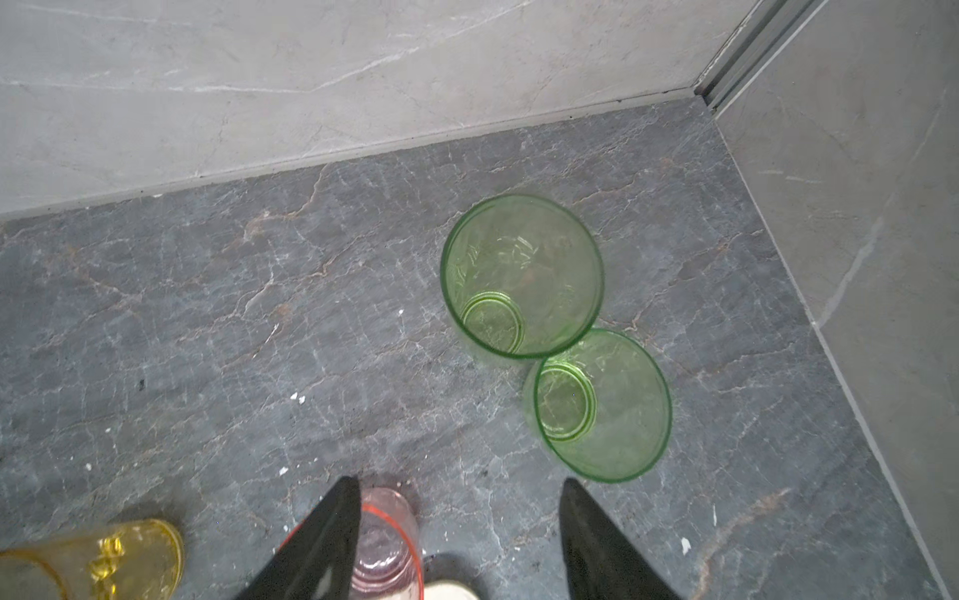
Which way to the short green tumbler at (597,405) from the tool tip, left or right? Right.
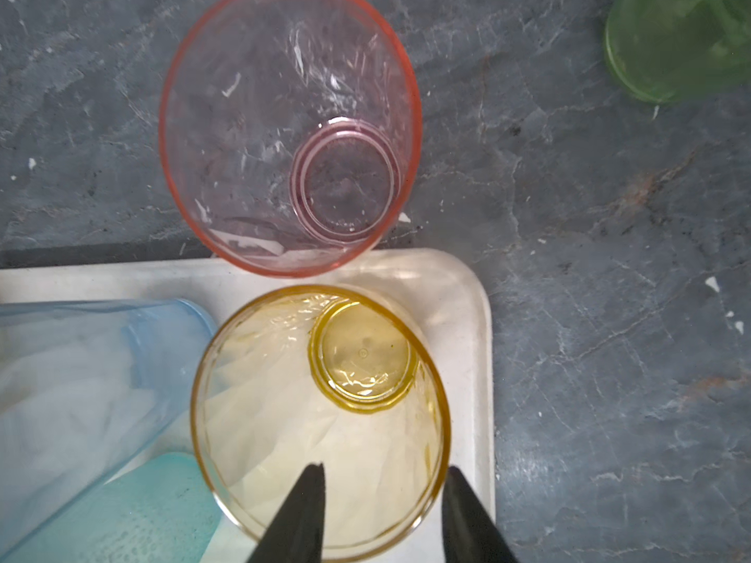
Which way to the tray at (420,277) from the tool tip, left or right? Right.
